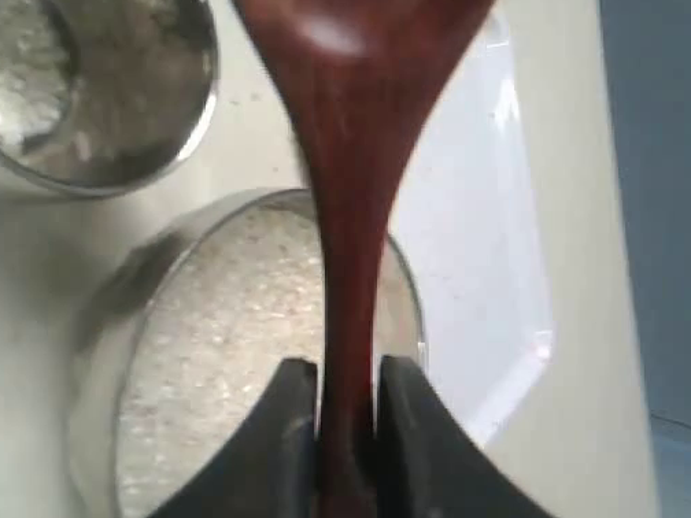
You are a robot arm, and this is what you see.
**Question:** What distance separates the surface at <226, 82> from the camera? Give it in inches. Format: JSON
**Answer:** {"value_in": 10.4}

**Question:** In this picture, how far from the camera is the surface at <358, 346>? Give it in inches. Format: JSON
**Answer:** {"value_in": 3.9}

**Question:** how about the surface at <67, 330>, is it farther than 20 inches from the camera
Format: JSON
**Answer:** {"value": false}

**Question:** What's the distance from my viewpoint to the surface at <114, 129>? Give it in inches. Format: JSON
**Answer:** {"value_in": 7.4}

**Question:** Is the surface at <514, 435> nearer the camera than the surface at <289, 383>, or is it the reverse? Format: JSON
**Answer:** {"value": "surface at <289, 383>"}

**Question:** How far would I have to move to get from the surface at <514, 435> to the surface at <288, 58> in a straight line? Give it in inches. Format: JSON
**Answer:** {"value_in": 17.2}

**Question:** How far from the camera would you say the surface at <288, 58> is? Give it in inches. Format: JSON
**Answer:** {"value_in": 3.5}

